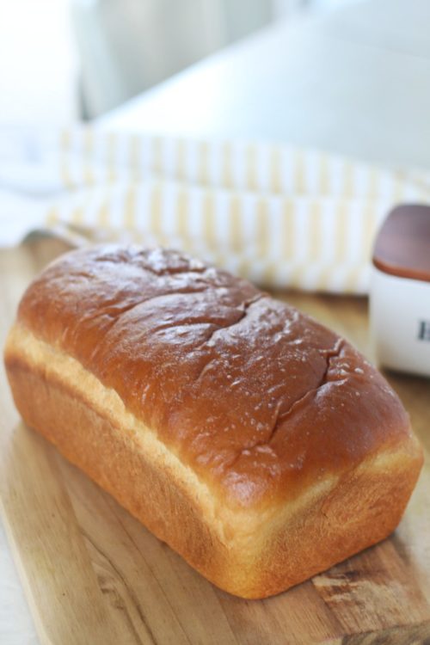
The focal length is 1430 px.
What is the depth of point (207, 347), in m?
0.663
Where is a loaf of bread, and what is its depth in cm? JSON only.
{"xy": [211, 414], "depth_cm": 63.1}
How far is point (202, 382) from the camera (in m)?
0.644
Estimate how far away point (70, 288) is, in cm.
72.3
